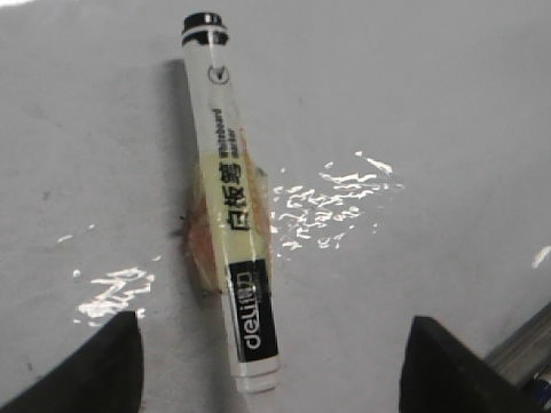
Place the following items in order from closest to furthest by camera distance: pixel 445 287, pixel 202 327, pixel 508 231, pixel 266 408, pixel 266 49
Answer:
pixel 266 408, pixel 202 327, pixel 266 49, pixel 445 287, pixel 508 231

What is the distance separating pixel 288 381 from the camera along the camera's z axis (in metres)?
0.196

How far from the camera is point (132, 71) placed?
0.598 feet

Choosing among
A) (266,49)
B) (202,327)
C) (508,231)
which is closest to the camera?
(202,327)

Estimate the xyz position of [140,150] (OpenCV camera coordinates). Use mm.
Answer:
(-43, -18, 180)

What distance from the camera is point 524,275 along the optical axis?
277mm

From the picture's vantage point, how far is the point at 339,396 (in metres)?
0.207

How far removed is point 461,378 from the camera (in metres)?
0.088

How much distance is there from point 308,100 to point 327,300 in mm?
77

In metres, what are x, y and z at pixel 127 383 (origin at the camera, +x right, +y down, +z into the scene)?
(-0.027, 0.032, 0.103)

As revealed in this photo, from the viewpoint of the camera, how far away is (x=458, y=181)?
0.853ft

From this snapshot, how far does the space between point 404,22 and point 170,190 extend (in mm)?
142

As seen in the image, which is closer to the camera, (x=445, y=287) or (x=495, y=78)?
(x=445, y=287)

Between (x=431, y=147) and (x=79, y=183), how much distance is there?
0.155 meters

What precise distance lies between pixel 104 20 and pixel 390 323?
15.3 centimetres

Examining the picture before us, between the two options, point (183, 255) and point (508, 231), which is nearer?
point (183, 255)

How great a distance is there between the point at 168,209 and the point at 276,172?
0.044m

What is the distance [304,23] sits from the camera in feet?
0.735

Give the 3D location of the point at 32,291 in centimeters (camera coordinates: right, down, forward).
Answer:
(-6.7, 2.3, 15.8)

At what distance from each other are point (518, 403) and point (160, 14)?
0.529 ft

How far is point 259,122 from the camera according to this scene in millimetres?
205

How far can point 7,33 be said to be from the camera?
165mm

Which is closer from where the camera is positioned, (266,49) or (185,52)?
(185,52)
